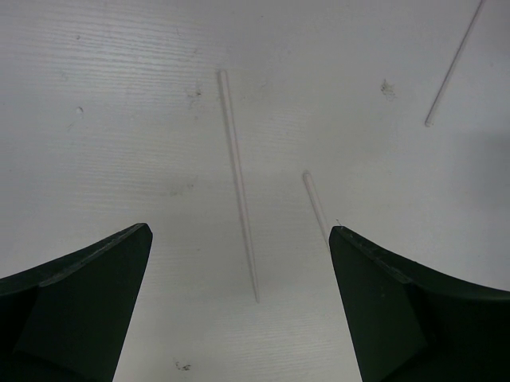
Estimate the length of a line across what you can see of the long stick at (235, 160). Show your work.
Physical size ≈ 22.9 cm
Edges: (221, 70), (257, 301)
Size in the image = √((257 - 221)² + (301 - 70)²) = 234 px
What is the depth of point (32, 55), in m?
0.231
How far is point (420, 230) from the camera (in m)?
0.368
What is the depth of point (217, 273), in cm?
30.8
